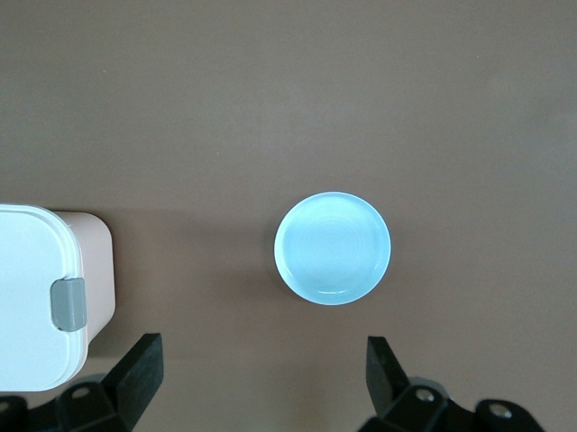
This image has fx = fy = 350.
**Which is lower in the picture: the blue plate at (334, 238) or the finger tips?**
the finger tips

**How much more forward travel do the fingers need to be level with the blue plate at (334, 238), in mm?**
404 mm

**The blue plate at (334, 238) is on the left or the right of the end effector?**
right

